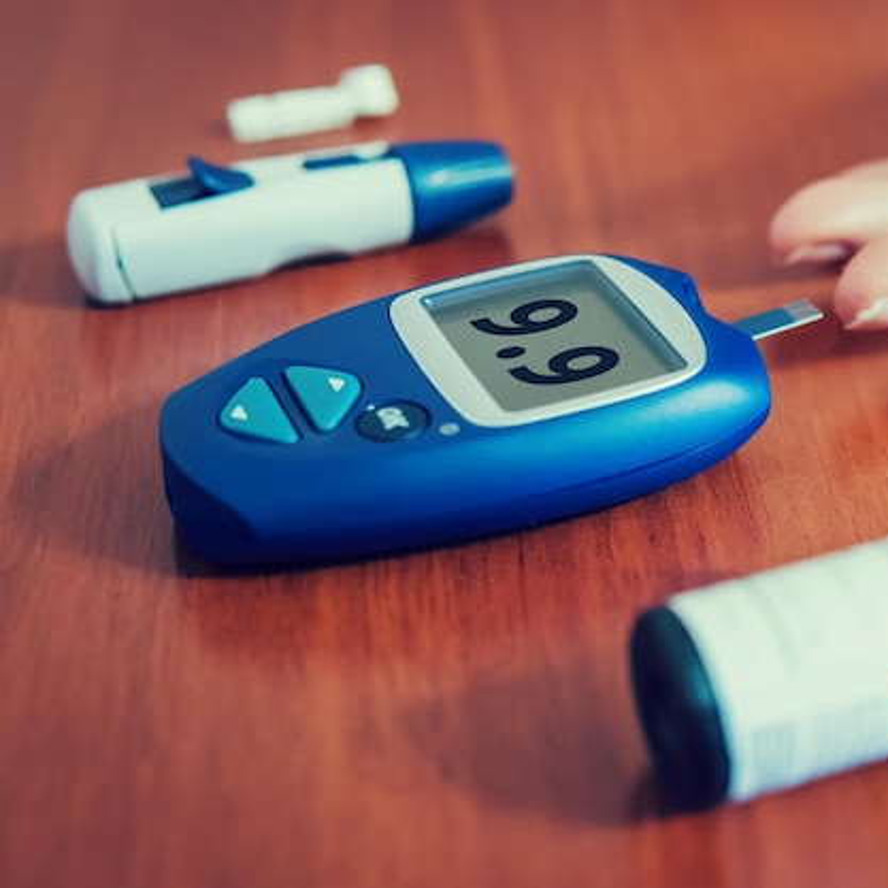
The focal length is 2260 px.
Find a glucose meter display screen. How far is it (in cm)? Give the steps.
Location: (552, 337)
Edges: (435, 322), (684, 360)
Size in the image = sqrt((684 - 435)**2 + (360 - 322)**2) = 252 px
Actual size ~ 3.8 cm
Distance from the camera = focal length * actual size / size in the image = 2260 * 3.8 / 252 = 34.1 cm
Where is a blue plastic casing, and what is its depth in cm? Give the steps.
Location: (441, 458)
Edges: (165, 480), (765, 407)
Size in the image = sqrt((765 - 165)**2 + (480 - 407)**2) = 604 px
Actual size ~ 8.5 cm
Distance from the camera = focal length * actual size / size in the image = 2260 * 8.5 / 604 = 31.8 cm
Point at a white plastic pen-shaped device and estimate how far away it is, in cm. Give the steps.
Location: (275, 214)
Edges: (71, 252), (510, 171)
Size in the image = sqrt((510 - 71)**2 + (252 - 171)**2) = 446 px
Actual size ~ 7.6 cm
Distance from the camera = focal length * actual size / size in the image = 2260 * 7.6 / 446 = 38.5 cm
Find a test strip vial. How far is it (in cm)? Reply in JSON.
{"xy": [857, 656], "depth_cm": 27.9}
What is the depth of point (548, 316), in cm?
34.5
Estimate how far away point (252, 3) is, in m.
0.506
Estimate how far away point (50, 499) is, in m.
0.339
